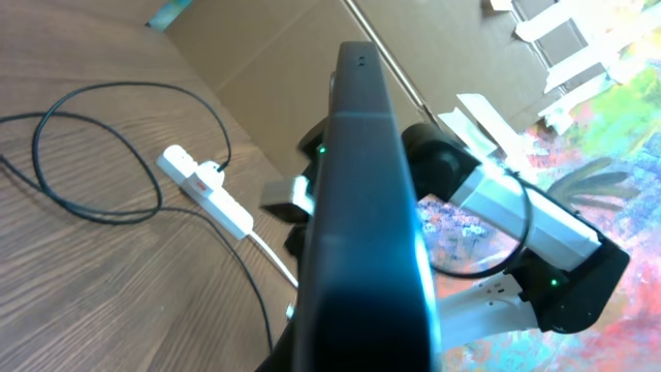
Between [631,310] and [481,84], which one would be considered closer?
[481,84]

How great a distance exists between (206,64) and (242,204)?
45.2 cm

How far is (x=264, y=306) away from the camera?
0.574 m

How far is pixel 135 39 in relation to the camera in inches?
29.31

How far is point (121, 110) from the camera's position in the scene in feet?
1.855

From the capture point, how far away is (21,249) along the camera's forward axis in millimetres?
323

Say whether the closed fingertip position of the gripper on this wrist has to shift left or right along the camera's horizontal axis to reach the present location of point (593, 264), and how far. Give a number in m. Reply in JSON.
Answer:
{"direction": "right", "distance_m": 0.291}

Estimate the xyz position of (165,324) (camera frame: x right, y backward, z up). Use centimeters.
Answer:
(-20.0, -40.1, -16.7)

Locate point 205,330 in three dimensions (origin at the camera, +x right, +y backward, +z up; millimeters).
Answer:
(-168, -443, -191)

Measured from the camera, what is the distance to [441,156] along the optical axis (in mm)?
323

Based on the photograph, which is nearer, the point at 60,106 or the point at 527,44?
the point at 60,106

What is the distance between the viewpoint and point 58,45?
0.532 m

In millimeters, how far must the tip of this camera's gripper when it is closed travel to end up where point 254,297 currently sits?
511

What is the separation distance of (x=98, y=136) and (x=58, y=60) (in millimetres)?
148

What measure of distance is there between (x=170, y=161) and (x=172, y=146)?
4.0 cm

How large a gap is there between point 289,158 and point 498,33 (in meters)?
0.626

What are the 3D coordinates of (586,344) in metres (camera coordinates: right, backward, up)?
(0.807, -1.051, -0.500)

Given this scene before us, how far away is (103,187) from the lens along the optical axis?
0.445m

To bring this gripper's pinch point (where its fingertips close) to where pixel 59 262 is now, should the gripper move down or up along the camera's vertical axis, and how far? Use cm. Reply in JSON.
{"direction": "down", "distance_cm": 4.6}

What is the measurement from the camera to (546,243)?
374mm

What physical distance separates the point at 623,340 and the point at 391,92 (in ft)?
3.438

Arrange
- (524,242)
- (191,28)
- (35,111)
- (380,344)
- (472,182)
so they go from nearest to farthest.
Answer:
(380,344)
(472,182)
(524,242)
(35,111)
(191,28)

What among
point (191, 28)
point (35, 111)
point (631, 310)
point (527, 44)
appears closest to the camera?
point (35, 111)

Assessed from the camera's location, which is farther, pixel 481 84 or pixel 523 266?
pixel 481 84

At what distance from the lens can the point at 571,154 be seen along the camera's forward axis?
88.7cm

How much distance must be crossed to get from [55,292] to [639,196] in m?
1.250

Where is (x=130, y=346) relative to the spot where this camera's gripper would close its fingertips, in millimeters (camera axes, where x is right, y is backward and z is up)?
(-212, -258, -136)
